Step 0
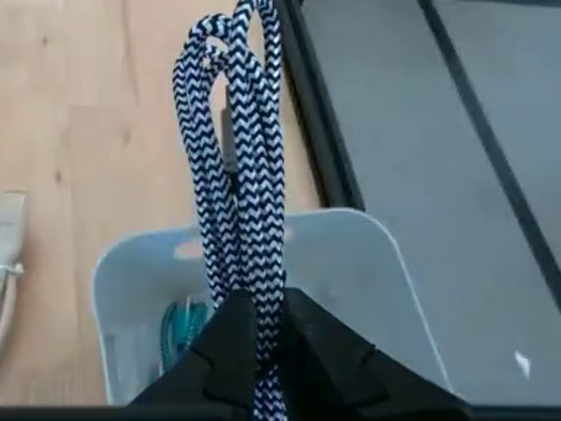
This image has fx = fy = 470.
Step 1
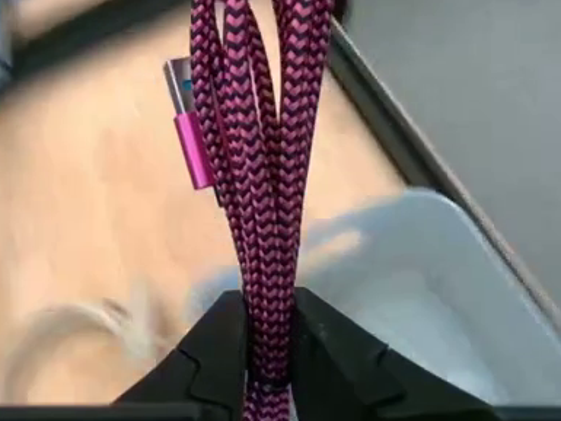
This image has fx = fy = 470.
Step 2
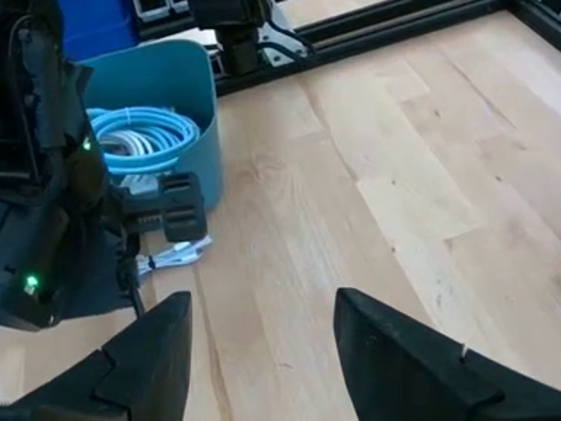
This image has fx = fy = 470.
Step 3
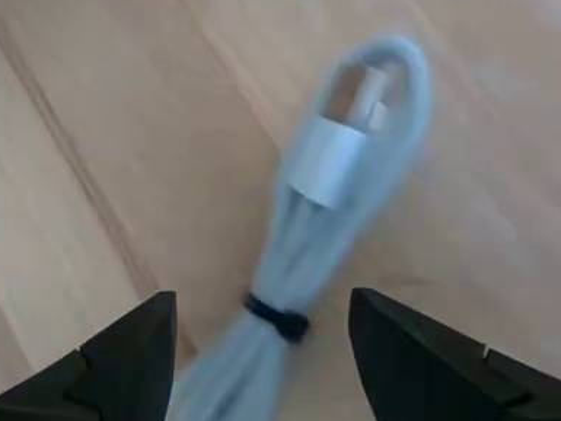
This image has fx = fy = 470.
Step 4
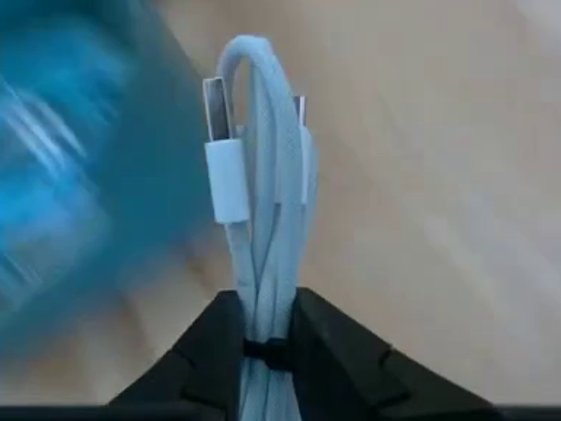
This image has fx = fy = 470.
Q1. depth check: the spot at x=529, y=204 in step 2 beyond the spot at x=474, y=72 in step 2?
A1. No.

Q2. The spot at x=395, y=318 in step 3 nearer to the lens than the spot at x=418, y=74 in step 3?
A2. Yes.

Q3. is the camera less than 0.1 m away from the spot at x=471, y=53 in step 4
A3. No.

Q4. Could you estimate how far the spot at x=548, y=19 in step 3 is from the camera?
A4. Around 0.11 m.

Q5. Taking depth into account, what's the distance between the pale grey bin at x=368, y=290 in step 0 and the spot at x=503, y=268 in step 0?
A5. Around 1.38 m, point to point.

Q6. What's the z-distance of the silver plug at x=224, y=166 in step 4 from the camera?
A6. The silver plug at x=224, y=166 in step 4 sits about 0.10 m away.

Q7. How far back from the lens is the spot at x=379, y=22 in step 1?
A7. The depth is 1.68 m.

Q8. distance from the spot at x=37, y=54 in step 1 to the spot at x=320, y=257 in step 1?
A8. 0.41 m

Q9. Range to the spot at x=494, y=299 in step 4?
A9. The camera is 0.18 m from the spot at x=494, y=299 in step 4.

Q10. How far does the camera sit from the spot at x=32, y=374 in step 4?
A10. I'd estimate 0.24 m.

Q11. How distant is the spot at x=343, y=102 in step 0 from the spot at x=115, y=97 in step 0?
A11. That's roughly 1.36 m.

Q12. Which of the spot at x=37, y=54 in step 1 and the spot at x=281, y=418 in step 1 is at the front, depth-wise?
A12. The spot at x=281, y=418 in step 1, it seems.

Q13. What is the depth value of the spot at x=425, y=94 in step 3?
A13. Approximately 0.12 m.

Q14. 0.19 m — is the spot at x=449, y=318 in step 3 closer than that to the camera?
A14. Yes.

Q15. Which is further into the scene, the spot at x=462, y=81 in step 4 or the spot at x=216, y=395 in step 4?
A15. The spot at x=462, y=81 in step 4 lies farther out.

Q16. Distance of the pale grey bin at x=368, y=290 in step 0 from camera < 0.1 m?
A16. No.

